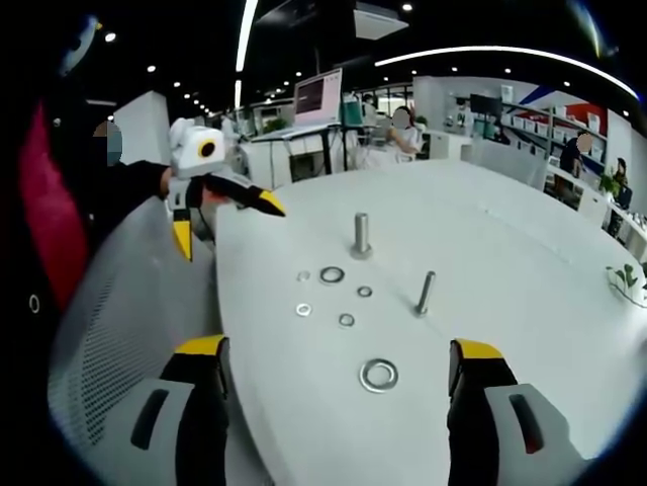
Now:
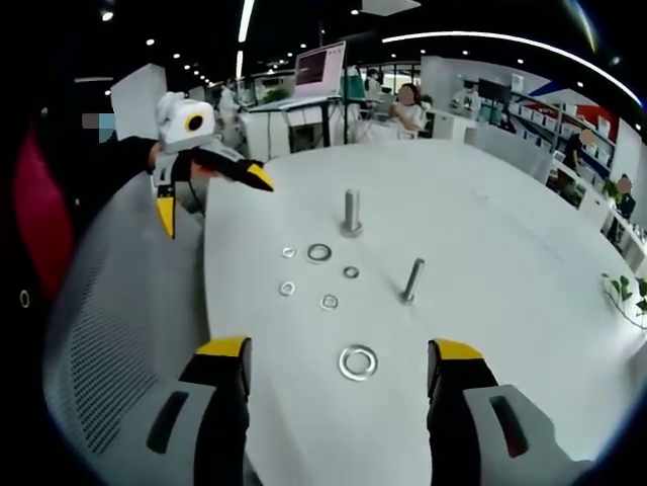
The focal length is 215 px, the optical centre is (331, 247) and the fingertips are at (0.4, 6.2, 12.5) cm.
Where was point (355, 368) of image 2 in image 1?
[377, 382]
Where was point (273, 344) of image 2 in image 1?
[294, 363]
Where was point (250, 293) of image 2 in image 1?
[266, 315]
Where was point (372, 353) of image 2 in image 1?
[392, 366]
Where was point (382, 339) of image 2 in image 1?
[401, 351]
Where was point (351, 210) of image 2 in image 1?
[360, 232]
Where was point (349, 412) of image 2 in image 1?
[373, 424]
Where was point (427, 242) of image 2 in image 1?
[435, 257]
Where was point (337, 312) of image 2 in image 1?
[354, 329]
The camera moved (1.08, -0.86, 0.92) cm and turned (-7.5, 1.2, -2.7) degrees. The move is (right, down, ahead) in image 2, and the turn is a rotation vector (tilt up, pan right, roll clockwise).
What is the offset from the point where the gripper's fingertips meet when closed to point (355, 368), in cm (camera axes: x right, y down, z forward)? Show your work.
In image 1: (377, 382)
Lens distortion: too large to triangulate
Estimated depth ≈ 17.2 cm
Right of the camera ≈ 2.2 cm
Down from the camera ≈ 11.0 cm
From the fingertips = (right, down, depth) - fingertips = (2.2, 11.0, 17.2) - (0.4, 6.2, 12.5) = (1.8, 4.8, 4.7) cm
Between the fingers? no
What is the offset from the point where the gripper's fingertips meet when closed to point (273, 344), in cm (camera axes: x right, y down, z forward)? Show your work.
In image 1: (294, 363)
Lens distortion: too large to triangulate
Estimated depth ≈ 19.2 cm
Right of the camera ≈ -5.8 cm
Down from the camera ≈ 9.6 cm
From the fingertips = (right, down, depth) - fingertips = (-5.8, 9.6, 19.2) - (0.4, 6.2, 12.5) = (-6.2, 3.4, 6.7) cm
Between the fingers? no
